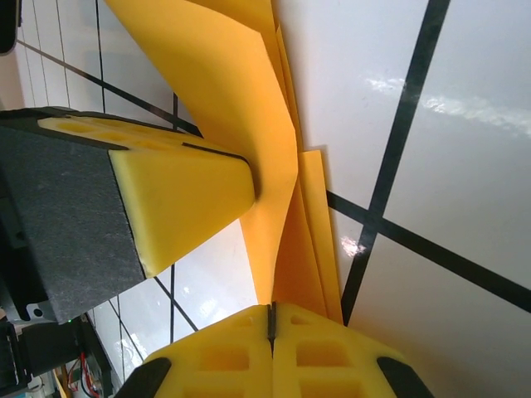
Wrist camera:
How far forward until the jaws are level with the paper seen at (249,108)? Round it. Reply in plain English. Along the gripper's pointing direction, the paper seen at (249,108) lies ahead of the fingertips by 3 centimeters.
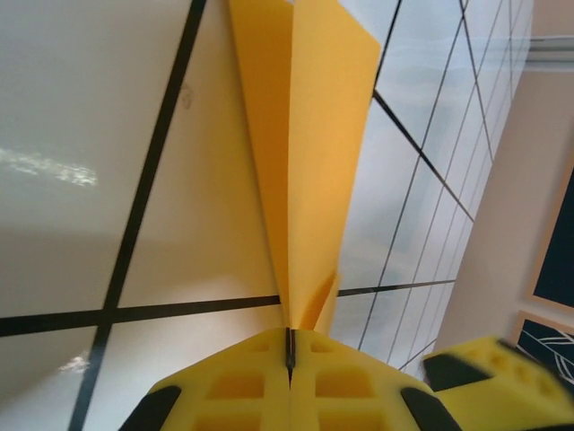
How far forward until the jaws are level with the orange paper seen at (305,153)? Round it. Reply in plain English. Along the gripper's pointing direction, the orange paper seen at (305,153) lies ahead of the fingertips by 5 centimeters.
